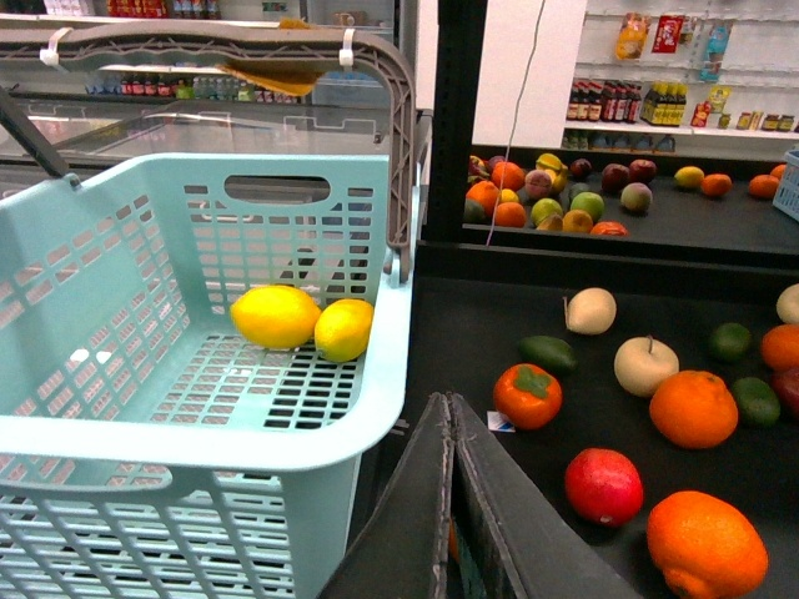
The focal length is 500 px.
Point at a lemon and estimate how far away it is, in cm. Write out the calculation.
Position in the image: (276, 317)
Edges: (235, 302), (312, 328)
Size in the image = √((312 - 235)² + (328 - 302)²) = 81 px
Real size ≈ 7.8 cm
Depth = focal length · real size / size in the image = 500 · 7.8 / 81 = 48.1 cm
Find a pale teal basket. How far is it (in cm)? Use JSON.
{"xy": [179, 458], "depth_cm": 15.7}
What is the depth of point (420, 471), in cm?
7.5
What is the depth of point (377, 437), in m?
0.166
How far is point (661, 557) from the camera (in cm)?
45.7
